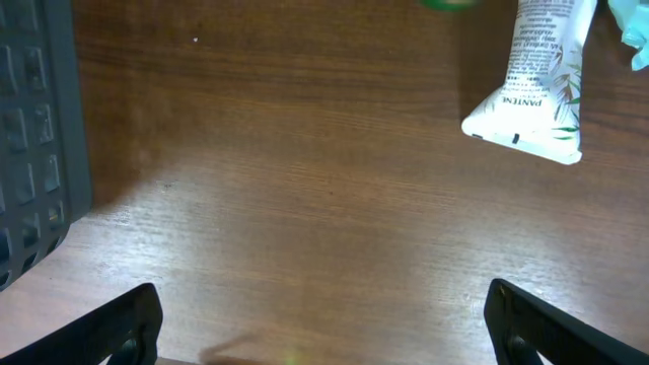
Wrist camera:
Query: what move, relative to the hand itself, reaches the white tube
Measure in centimetres.
Result: 12.6cm to the right, 1.9cm up and 13.1cm forward
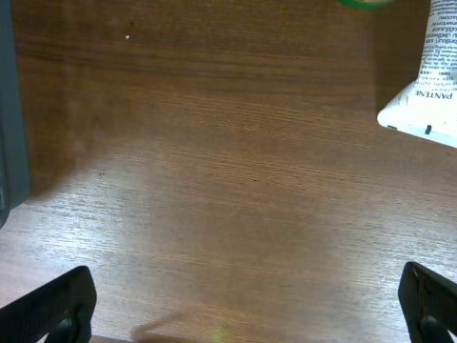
Query: what move, relative to the hand itself, reaches the white Pantene sachet
Measure in centimetres.
Result: 12.6cm to the right, 1.9cm up and 13.1cm forward
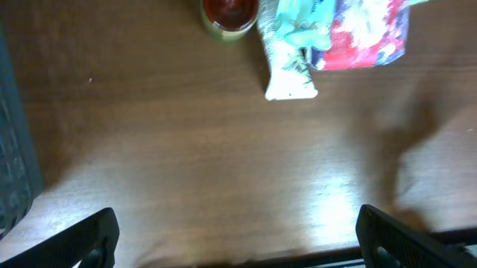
Query: what move, relative to the hand itself, reaches the teal packet
Measure in centimetres.
Result: 7.8cm to the right, 7.3cm up and 24.4cm forward
